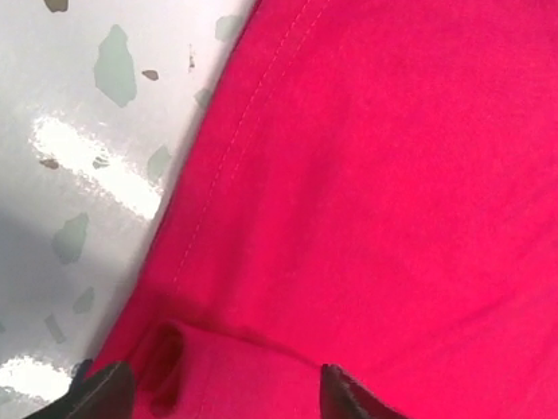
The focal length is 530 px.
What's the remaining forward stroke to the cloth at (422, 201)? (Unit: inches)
4.1
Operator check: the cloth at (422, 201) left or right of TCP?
right
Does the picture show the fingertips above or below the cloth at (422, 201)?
below
